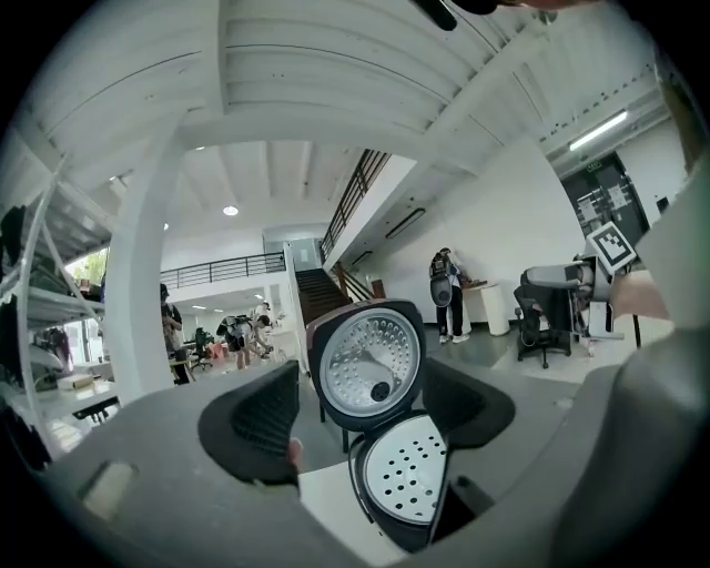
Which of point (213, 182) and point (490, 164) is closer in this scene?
point (490, 164)

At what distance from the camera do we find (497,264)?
6.864 ft

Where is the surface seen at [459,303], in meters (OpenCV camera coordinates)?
(1.599, 0.396, 2.372)

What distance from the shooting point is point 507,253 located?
75.67 inches

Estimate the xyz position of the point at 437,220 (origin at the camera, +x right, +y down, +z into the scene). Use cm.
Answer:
(156.0, -113.8, 299.3)

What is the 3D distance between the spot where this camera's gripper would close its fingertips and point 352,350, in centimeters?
21.6

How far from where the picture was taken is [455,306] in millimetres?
2382

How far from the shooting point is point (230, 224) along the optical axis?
193.94 inches

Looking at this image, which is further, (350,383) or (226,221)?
(226,221)

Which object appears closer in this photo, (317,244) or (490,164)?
(490,164)

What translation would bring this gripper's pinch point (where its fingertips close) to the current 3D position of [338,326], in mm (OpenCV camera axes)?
(-41, 33, 178)

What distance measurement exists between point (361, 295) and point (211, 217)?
591.1 centimetres

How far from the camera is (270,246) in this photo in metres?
5.61

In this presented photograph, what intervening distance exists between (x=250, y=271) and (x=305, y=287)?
2.09m

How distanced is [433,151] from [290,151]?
13.263ft

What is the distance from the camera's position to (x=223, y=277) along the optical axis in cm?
465.8

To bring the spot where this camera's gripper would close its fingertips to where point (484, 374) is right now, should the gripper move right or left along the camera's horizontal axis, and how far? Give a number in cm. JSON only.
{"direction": "right", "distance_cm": 4.1}

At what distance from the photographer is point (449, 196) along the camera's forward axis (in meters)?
2.63

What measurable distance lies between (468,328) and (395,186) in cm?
252.0

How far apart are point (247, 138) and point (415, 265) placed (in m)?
3.69

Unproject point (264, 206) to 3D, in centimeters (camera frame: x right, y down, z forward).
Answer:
(-342.6, -262.9, 541.1)

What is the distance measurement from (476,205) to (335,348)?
9.894 feet

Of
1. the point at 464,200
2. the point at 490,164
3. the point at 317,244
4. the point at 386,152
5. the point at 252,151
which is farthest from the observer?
the point at 317,244

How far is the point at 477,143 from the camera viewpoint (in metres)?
1.59

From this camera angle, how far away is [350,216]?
12.369 feet

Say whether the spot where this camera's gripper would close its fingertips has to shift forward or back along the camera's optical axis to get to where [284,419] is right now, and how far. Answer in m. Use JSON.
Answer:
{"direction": "back", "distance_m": 0.049}

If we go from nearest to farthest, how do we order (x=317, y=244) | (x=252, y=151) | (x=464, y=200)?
(x=464, y=200), (x=252, y=151), (x=317, y=244)
